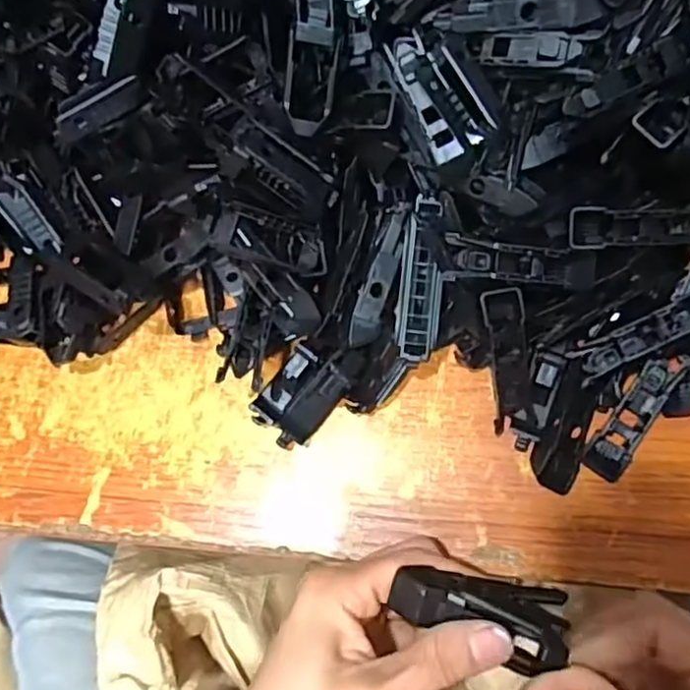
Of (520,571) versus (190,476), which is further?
(190,476)

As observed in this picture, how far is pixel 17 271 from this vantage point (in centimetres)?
34.6

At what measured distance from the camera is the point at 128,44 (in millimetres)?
284

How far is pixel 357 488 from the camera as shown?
323 mm

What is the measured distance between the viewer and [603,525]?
303 mm

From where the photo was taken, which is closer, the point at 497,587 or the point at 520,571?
the point at 497,587

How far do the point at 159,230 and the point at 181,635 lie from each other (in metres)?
0.26

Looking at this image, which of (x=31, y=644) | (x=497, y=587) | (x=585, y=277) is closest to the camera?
(x=497, y=587)

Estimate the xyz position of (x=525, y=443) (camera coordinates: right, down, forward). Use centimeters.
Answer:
(8.6, 4.7, 31.3)

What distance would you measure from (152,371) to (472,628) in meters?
0.20

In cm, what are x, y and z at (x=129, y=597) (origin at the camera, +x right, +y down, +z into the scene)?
(-12.7, 14.9, 41.6)

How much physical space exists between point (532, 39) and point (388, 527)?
0.735 ft

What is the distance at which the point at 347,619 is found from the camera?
9.85 inches

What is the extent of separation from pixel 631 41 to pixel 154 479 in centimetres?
29.4

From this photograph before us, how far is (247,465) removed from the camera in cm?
33.1

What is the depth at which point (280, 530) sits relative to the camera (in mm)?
320

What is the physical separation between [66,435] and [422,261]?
0.646ft

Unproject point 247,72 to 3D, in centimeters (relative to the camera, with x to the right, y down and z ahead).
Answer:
(-4.6, -12.9, 31.0)

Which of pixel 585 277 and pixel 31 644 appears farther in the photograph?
pixel 31 644

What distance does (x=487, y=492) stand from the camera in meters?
0.32

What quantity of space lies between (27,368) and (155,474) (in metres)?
0.09

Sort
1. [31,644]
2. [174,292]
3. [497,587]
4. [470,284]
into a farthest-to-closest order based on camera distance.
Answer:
[31,644] > [174,292] > [470,284] > [497,587]

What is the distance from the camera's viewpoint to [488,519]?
31.2 cm
